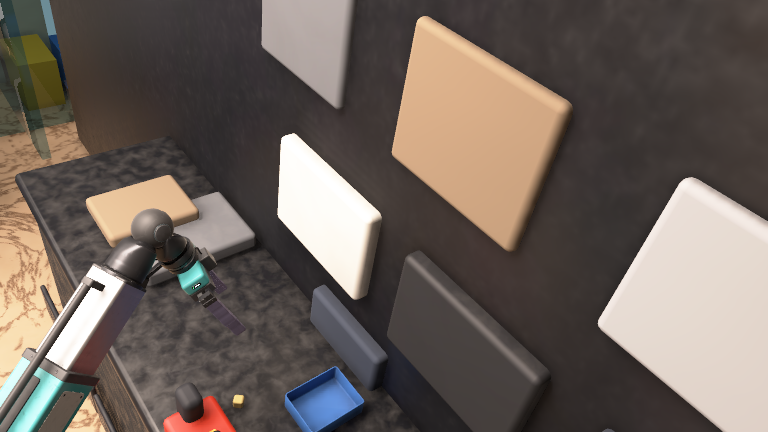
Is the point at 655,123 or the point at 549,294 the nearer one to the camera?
the point at 655,123

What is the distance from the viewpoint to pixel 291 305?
1.777 m

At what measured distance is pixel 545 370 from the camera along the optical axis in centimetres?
108.0

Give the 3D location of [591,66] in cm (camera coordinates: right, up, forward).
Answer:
(28.7, 20.6, 82.1)

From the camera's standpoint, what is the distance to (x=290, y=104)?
150.8 centimetres

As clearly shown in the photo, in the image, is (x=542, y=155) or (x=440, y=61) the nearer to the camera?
(x=542, y=155)

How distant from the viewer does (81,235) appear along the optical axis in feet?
6.113

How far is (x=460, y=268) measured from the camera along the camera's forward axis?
118.6 centimetres

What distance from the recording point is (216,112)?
6.217ft

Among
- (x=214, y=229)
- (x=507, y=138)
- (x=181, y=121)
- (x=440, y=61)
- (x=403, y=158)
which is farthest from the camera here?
(x=181, y=121)

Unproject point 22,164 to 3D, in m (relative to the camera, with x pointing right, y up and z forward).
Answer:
(-2.109, 0.300, 3.469)

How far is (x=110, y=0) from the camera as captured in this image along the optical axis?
2.366m

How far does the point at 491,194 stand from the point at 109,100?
95.93 inches

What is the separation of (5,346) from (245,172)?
5.092 ft

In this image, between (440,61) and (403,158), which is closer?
(440,61)

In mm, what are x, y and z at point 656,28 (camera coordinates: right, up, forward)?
(337, 232, 736)

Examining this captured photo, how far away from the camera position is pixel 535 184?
0.946 metres

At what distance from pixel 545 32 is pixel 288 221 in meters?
0.970

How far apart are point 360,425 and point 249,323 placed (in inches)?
17.28

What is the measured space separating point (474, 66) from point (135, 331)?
47.17 inches

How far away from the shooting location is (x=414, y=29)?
107.0 centimetres

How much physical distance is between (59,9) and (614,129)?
123.49 inches

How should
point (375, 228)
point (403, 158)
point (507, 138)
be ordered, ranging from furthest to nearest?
point (375, 228), point (403, 158), point (507, 138)
